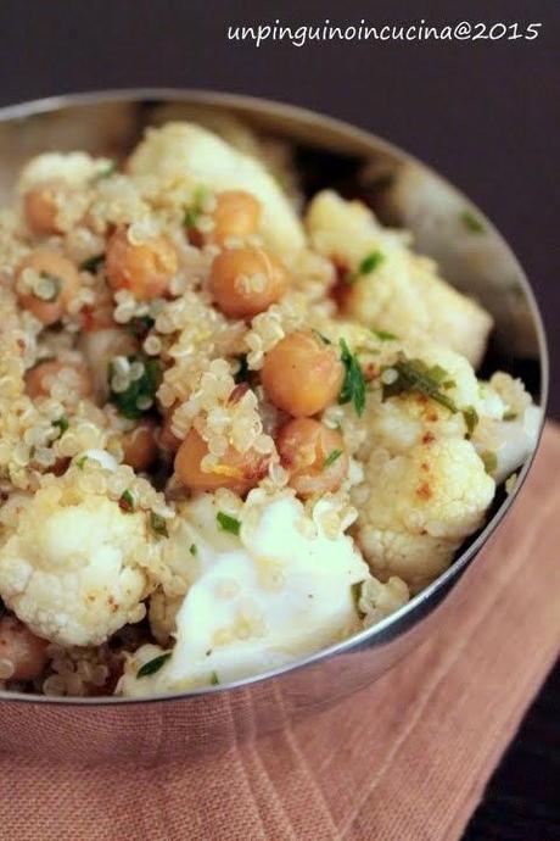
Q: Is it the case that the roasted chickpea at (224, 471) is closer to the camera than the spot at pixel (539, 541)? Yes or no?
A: Yes.
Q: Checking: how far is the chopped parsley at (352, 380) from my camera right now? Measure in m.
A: Approx. 0.220 m.
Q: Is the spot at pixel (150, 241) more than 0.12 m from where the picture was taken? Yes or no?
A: Yes.
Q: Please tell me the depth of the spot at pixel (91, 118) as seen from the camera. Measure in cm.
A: Approx. 27.3 cm.
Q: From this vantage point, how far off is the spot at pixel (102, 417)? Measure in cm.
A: Approx. 22.0 cm.
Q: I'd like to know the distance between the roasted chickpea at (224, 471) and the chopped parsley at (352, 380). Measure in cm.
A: Approx. 2.5 cm.
